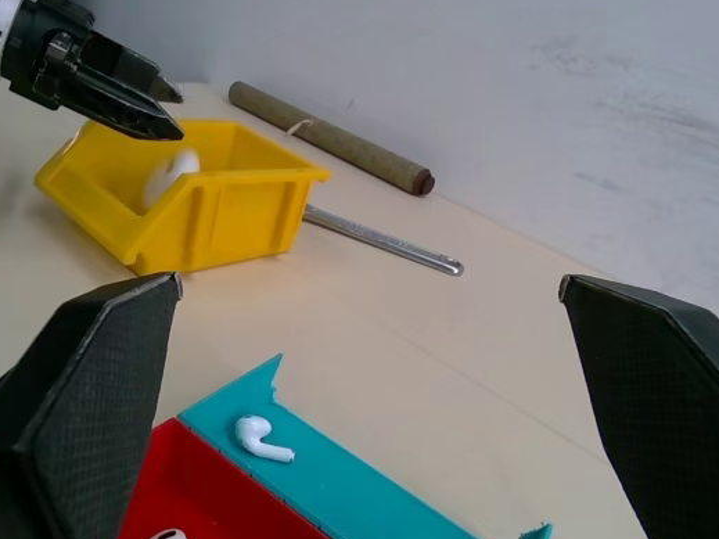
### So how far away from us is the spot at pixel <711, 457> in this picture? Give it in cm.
6.4

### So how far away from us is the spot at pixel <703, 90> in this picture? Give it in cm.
58.9

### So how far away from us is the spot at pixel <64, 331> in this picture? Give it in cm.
6.5

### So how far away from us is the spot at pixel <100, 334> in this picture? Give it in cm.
6.7

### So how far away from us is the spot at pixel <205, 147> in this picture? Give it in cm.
44.3

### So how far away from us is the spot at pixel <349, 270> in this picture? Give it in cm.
48.3

